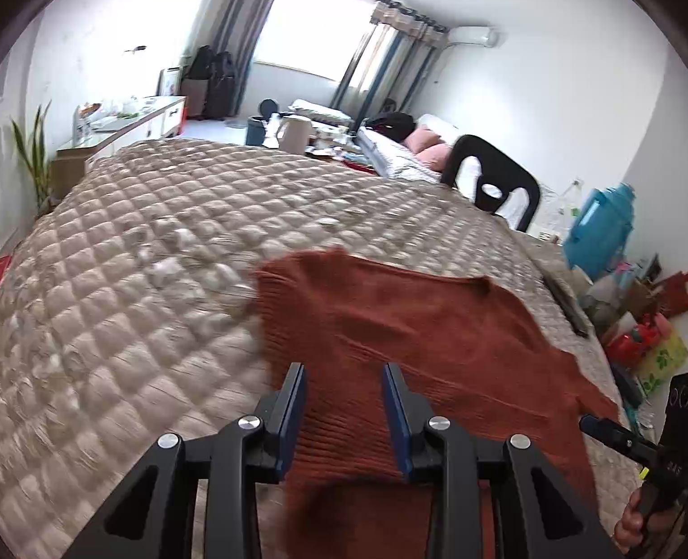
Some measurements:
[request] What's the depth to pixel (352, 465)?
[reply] 5 inches
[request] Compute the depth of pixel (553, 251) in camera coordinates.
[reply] 21 inches
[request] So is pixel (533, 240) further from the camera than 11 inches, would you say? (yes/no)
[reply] Yes
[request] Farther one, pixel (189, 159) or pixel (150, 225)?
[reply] Pixel (189, 159)
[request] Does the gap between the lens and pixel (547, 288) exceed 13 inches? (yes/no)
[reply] Yes
